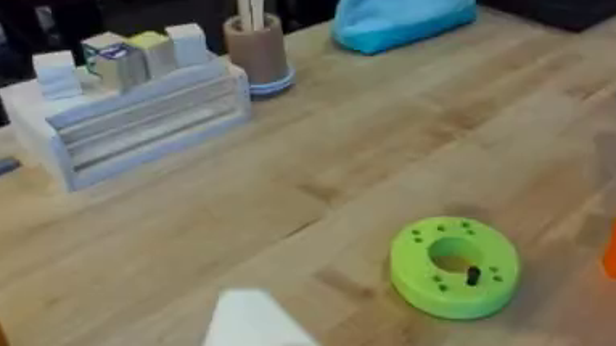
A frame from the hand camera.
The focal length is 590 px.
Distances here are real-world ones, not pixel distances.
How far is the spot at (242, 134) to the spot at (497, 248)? That's roughly 11.0 inches.
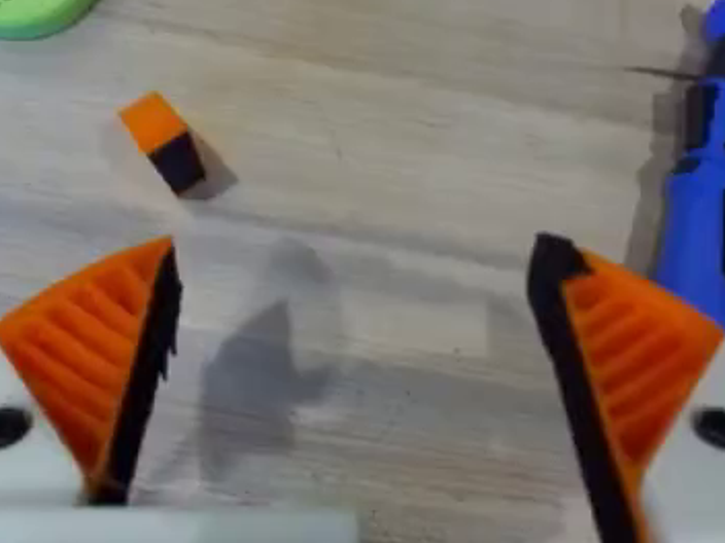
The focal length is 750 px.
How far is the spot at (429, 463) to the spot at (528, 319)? That's roughly 3.4 inches.
